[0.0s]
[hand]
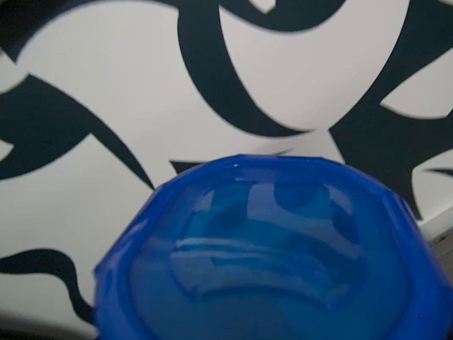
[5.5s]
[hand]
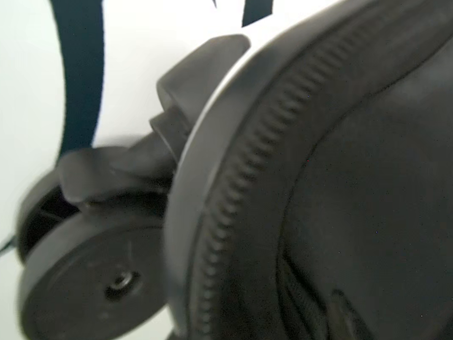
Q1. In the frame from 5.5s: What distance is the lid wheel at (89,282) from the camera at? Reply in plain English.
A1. That's 10.4 cm.

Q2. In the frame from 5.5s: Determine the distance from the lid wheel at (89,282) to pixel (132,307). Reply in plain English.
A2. Estimated: 2.5 cm.

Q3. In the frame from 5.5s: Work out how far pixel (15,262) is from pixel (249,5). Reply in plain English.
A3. 14.5 cm or so.

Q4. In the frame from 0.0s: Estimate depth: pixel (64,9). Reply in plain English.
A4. Somewhere near 20.0 cm.

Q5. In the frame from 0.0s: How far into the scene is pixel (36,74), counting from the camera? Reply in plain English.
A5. The camera is 22.0 cm from pixel (36,74).

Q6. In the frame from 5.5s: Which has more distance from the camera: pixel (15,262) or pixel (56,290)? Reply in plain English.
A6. The more distant is pixel (15,262).

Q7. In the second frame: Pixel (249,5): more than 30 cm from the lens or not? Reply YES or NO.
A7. NO

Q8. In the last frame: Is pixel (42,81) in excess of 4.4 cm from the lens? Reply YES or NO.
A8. YES

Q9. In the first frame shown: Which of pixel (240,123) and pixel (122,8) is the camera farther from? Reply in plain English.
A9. Pixel (240,123) is farther.

